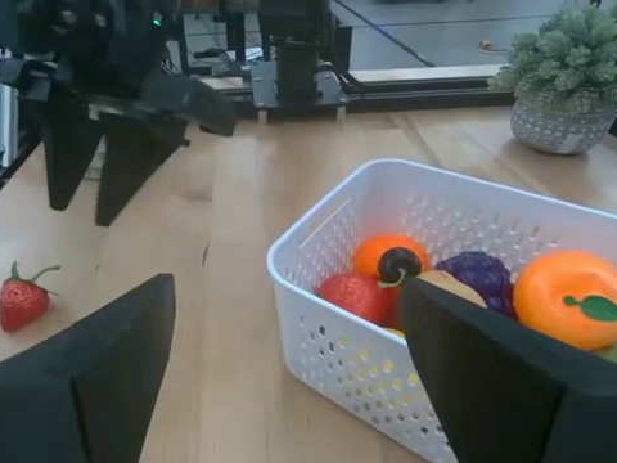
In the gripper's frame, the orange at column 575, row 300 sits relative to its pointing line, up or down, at 5.4cm down.
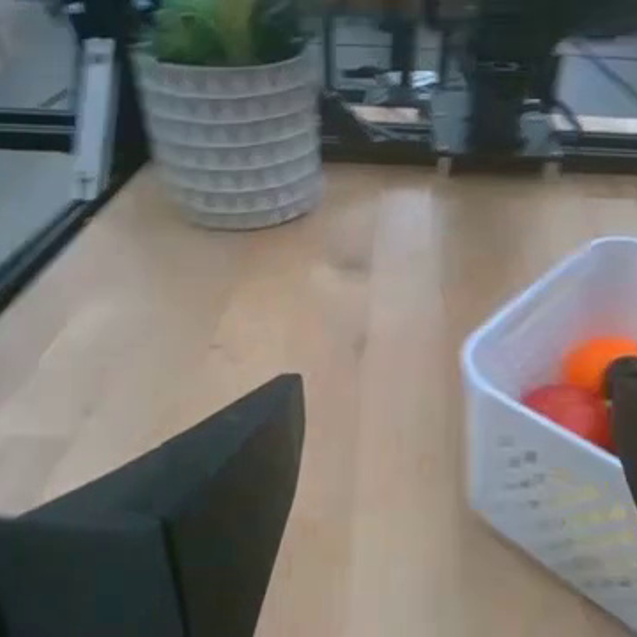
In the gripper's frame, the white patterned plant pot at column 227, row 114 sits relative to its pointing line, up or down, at 4.7cm up.
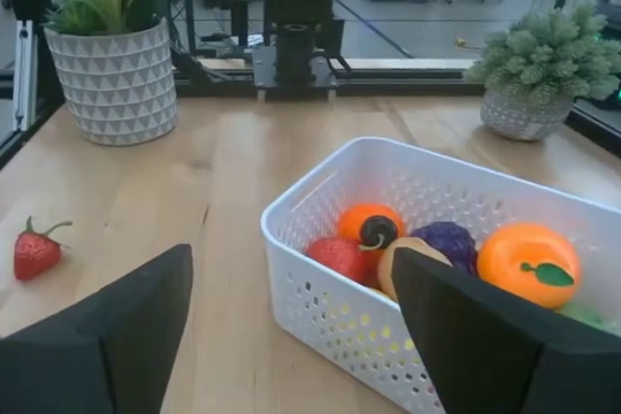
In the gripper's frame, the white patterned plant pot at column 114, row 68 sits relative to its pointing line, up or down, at 5.3cm up.
